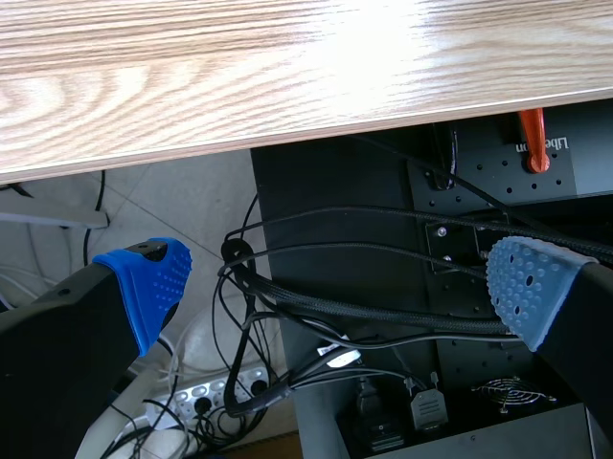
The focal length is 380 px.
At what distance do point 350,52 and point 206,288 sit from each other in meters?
0.801

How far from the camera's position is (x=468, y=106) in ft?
0.551

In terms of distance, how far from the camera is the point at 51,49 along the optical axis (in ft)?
0.477

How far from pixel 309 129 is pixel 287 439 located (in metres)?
0.945

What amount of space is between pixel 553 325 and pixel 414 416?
30.8cm

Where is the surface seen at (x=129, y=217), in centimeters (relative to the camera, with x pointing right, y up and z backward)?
(-41.6, 4.6, -87.1)

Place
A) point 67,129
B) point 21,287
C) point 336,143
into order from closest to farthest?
point 67,129 < point 336,143 < point 21,287

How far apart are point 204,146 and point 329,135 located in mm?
54

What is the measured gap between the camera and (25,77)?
144 millimetres

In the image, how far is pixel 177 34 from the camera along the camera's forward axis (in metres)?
0.152

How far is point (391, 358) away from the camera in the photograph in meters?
0.389

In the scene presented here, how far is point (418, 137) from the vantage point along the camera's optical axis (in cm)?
40.4

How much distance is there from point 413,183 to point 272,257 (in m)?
0.168

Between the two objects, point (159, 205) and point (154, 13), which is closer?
point (154, 13)

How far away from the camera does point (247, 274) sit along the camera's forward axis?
403mm

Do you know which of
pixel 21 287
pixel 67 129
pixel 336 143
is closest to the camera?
pixel 67 129

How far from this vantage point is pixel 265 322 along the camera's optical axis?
2.894 ft

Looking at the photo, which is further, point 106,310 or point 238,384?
point 238,384

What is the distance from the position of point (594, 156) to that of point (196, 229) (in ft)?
2.471

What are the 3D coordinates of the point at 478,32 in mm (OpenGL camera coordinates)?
(77, 93, -168)

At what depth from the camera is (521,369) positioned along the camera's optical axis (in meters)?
0.396

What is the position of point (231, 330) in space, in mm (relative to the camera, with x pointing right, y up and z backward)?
(-184, -221, -893)

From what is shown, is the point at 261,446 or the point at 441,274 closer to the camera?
the point at 441,274
